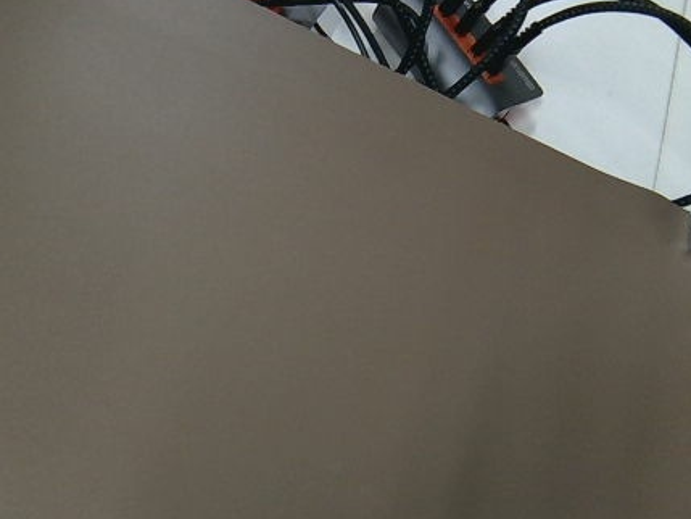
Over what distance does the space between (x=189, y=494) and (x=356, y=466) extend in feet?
0.200

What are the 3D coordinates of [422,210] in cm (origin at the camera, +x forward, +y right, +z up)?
(32.7, 3.4, 2.1)

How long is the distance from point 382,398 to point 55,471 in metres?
0.118

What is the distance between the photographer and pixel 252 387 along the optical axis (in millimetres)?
276

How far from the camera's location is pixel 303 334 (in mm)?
289

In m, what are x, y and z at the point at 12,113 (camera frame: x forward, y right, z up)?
(0.290, -0.127, 0.056)

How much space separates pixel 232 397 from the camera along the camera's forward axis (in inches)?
10.73

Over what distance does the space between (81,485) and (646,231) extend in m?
0.270

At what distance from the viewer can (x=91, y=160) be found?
0.959ft

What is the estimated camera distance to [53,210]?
0.280 metres

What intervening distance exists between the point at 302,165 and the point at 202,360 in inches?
3.72

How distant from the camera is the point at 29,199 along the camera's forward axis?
0.917ft

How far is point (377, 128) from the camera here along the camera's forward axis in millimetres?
336

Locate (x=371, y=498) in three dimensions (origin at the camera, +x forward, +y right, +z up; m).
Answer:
(0.272, 0.009, -0.088)

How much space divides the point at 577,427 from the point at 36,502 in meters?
0.207

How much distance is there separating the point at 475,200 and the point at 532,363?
7.7cm

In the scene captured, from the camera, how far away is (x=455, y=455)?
0.288 meters

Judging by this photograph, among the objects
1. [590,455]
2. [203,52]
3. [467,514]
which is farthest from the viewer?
[203,52]

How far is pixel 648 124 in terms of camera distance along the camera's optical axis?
49.4cm

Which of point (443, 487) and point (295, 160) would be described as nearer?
point (443, 487)

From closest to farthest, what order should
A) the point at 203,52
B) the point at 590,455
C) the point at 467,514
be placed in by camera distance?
the point at 467,514
the point at 590,455
the point at 203,52

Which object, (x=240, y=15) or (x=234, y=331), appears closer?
(x=234, y=331)
